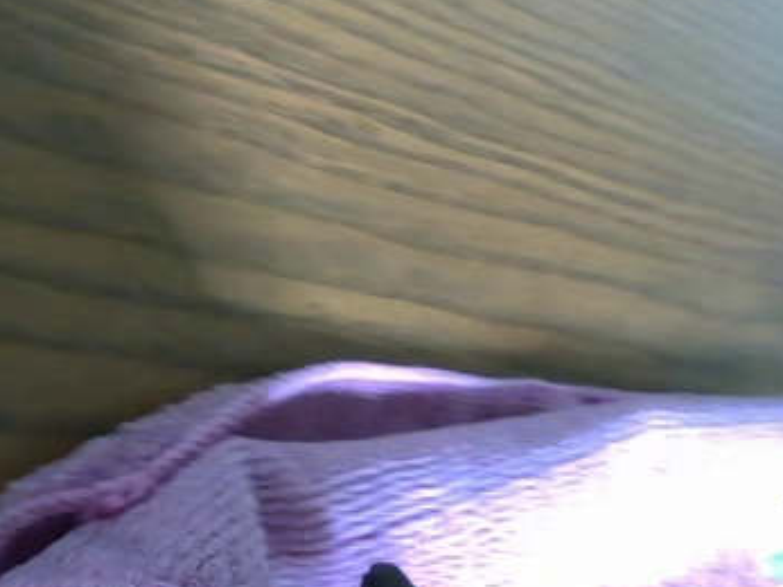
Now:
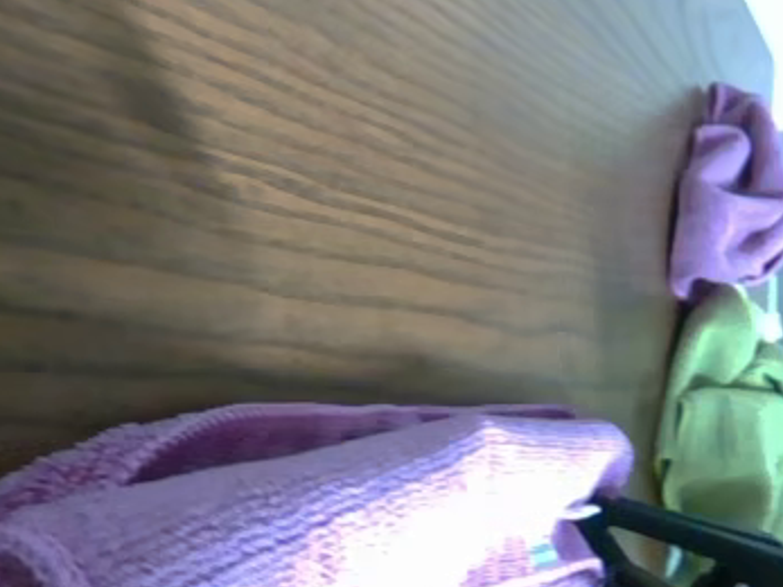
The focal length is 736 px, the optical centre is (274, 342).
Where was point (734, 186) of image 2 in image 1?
out of view
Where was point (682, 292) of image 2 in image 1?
out of view
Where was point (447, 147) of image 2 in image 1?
[607, 97]
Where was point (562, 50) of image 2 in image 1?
out of view
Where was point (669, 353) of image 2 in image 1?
out of view
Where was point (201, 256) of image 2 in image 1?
[304, 192]
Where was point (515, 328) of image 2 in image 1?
[710, 312]
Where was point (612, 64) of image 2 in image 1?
out of view
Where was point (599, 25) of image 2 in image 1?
out of view
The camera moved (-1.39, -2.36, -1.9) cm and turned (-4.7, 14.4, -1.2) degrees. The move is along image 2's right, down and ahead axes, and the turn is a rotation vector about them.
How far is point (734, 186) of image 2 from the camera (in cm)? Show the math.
In image 1: out of view, so can't triangulate
Depth by eye ≈ 50.3 cm
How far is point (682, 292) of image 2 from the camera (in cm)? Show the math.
In image 1: out of view, so can't triangulate
Depth by eye ≈ 48.8 cm
